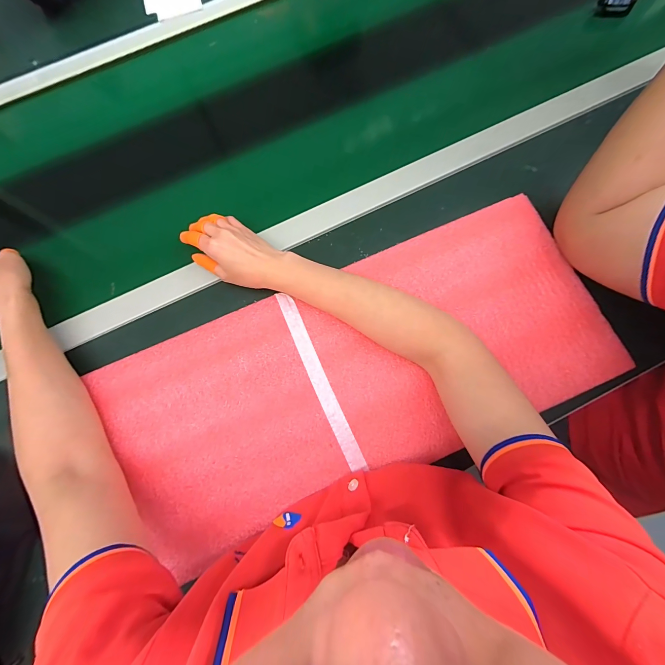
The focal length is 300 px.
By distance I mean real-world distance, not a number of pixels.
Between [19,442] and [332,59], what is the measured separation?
28.31 inches

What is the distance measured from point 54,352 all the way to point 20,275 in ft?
0.35

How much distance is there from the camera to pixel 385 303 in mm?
334

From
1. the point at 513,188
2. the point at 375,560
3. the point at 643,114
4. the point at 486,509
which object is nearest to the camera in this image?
the point at 375,560

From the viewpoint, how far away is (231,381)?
0.36 m

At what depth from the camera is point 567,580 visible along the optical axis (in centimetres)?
16.1

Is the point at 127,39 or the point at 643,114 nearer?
the point at 643,114

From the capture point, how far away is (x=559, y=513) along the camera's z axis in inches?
7.74

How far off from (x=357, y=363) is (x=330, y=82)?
0.55m

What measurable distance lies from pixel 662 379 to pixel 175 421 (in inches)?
24.96

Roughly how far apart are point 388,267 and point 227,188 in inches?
14.08

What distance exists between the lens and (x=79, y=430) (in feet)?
1.04

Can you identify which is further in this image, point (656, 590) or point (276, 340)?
point (276, 340)

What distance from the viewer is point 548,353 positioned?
1.206 ft

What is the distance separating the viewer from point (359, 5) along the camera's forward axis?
521 mm

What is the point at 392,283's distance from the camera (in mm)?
390

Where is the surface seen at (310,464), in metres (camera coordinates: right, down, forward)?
(-0.025, 0.150, 0.344)

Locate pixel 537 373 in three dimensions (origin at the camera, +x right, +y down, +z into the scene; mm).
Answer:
(245, 49, 361)

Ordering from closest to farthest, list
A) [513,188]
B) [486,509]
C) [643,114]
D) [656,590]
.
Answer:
[656,590] → [486,509] → [643,114] → [513,188]

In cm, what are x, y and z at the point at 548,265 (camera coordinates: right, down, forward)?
(27.8, -8.7, 38.9)

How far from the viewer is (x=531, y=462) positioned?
21.8cm

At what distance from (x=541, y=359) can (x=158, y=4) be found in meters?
0.84

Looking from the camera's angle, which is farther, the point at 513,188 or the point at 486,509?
the point at 513,188
